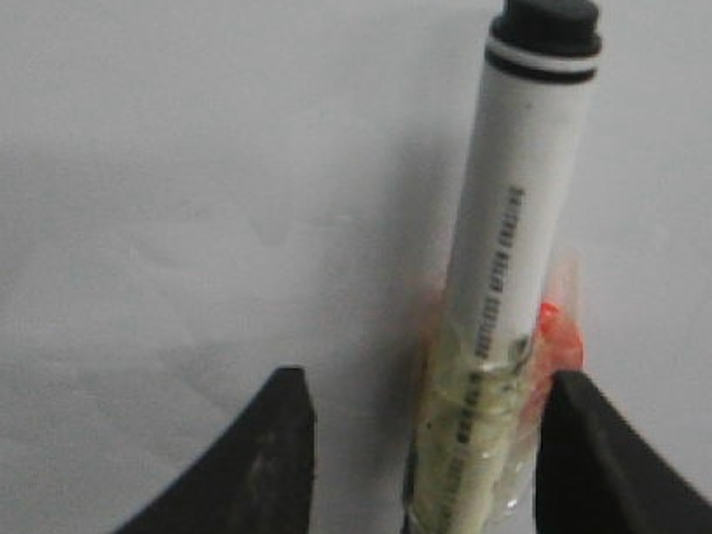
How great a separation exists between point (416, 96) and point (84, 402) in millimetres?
79

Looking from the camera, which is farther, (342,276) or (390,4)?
(342,276)

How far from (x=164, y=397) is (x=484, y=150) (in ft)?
0.242

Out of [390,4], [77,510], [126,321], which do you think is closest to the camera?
[390,4]

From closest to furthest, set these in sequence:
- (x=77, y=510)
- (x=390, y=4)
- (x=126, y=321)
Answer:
(x=390, y=4) → (x=126, y=321) → (x=77, y=510)

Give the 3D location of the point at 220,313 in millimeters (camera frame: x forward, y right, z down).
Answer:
(151, -23, 8)

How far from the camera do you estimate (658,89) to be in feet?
0.447

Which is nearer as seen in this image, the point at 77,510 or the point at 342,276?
the point at 342,276

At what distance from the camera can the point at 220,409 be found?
0.534ft

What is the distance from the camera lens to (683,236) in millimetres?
154

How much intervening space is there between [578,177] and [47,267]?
0.088 meters

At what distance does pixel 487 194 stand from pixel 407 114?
0.062ft

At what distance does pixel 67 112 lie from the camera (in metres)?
0.127

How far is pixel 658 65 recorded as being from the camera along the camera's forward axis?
0.134m

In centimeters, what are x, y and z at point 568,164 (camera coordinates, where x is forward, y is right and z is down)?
(12.8, 3.2, -1.5)

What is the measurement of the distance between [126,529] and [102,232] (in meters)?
0.069

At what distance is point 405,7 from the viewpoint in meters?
0.124

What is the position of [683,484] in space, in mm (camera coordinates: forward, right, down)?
(86, 33, 22)

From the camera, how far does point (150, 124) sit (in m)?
0.130

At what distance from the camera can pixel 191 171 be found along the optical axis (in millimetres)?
135

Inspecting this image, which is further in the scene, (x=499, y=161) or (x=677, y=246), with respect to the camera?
(x=677, y=246)

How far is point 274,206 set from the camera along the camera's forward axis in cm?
14.0

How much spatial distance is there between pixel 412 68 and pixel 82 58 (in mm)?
47
